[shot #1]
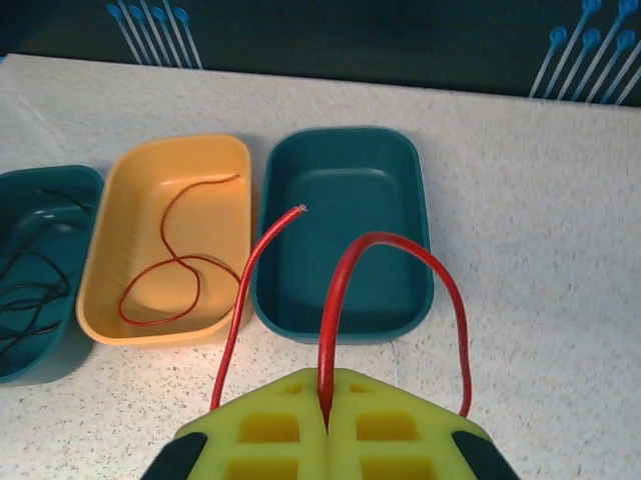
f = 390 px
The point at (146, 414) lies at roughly 37.1 cm from the camera.
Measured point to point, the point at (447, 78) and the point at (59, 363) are 57.6 cm apart.
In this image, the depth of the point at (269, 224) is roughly 41.2 cm.
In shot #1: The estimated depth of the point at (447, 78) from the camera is 55.0 cm.
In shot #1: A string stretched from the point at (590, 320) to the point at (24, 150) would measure 75.1 cm.
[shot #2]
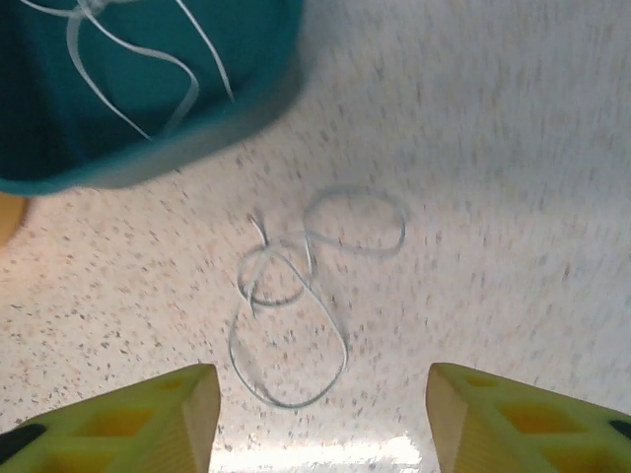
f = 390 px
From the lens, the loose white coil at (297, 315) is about 20.4 cm away.
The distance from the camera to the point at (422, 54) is 19.8 cm.
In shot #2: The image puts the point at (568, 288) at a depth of 18.8 cm.
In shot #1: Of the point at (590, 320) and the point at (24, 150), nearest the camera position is the point at (590, 320).
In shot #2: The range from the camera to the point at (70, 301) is 22.0 cm.
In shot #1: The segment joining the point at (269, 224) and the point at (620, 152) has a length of 44.0 cm.
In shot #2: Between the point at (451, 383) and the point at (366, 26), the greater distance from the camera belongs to the point at (366, 26).
